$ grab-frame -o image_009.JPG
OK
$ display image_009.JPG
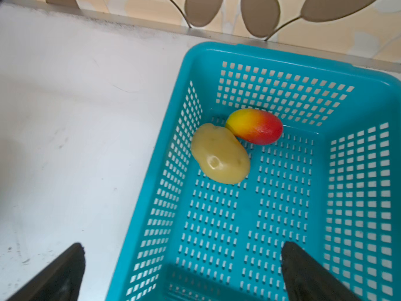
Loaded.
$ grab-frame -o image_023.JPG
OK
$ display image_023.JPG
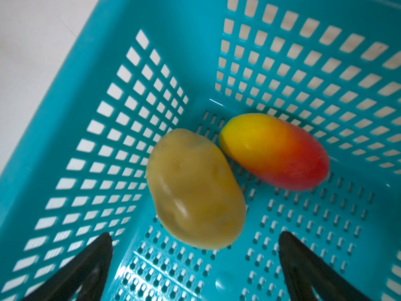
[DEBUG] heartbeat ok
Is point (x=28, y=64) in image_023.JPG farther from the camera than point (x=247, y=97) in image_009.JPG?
No
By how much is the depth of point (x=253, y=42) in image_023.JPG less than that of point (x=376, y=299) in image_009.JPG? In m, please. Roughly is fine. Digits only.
0.11
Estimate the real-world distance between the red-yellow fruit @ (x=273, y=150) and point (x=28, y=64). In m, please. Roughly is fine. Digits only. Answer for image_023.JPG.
0.30
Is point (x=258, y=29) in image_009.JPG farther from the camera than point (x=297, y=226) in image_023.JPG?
Yes
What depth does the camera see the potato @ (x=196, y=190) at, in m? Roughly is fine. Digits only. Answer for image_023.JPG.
0.12
